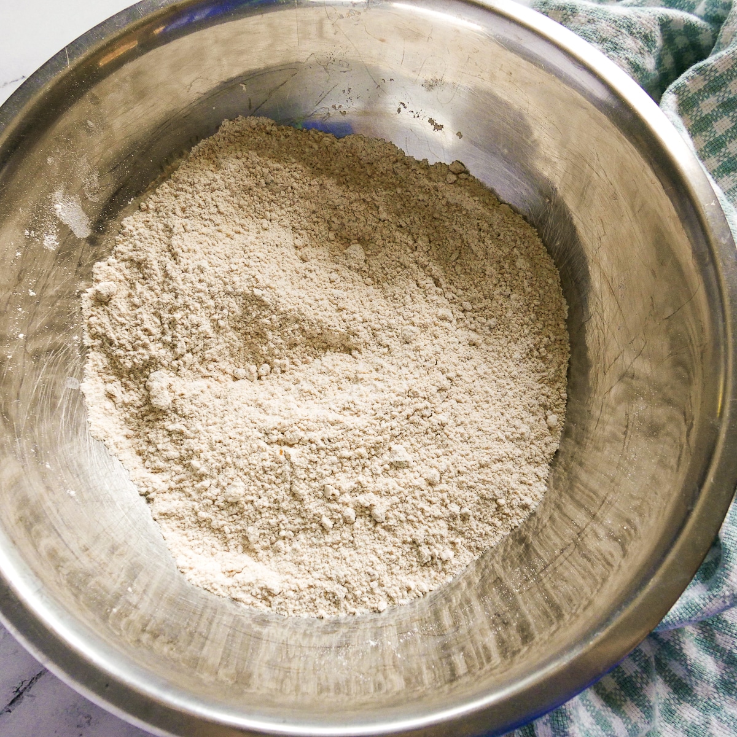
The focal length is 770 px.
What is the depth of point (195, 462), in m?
0.249
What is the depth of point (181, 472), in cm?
25.3
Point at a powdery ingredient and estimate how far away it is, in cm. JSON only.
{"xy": [325, 368], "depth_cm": 26.2}
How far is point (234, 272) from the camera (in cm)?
26.2
